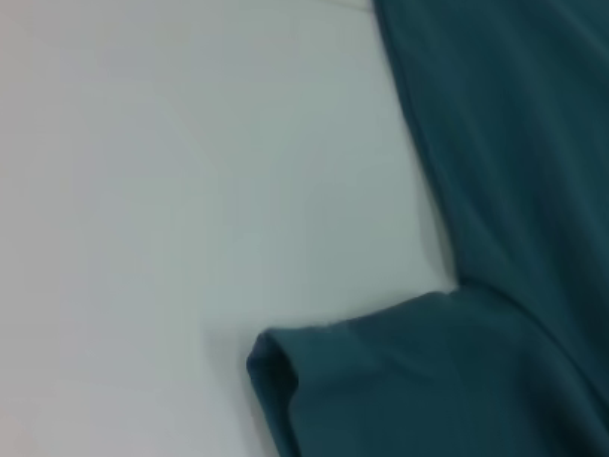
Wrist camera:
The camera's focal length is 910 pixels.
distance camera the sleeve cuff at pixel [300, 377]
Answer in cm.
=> 22.8 cm
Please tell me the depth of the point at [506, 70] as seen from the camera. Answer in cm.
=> 34.6 cm
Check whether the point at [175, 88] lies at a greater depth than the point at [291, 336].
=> yep
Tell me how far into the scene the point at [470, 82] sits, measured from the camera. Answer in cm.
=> 33.5 cm
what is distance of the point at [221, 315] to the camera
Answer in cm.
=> 23.5 cm
